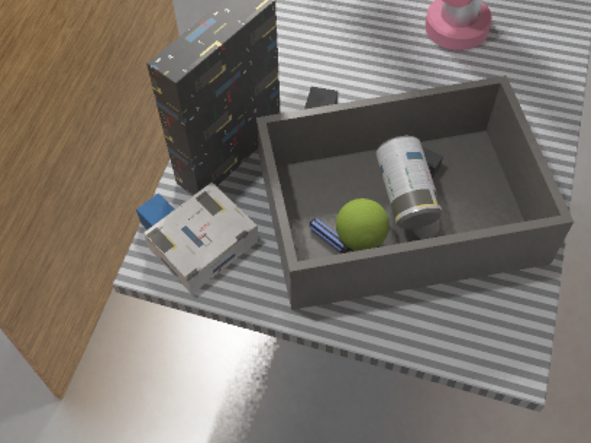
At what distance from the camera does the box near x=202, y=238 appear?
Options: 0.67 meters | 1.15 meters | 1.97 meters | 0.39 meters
1.15 meters
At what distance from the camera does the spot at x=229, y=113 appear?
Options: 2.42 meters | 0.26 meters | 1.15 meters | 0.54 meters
1.15 meters
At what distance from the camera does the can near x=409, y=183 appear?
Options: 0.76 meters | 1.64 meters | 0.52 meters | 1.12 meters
1.12 meters
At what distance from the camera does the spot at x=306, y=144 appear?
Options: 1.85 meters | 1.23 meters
1.23 meters
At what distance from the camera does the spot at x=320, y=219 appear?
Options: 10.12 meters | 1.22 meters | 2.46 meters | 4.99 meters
1.22 meters
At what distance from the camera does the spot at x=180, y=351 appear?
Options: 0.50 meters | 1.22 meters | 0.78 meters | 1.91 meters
1.91 meters
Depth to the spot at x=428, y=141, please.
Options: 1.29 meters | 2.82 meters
1.29 meters
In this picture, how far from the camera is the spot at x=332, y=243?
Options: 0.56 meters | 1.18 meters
1.18 meters
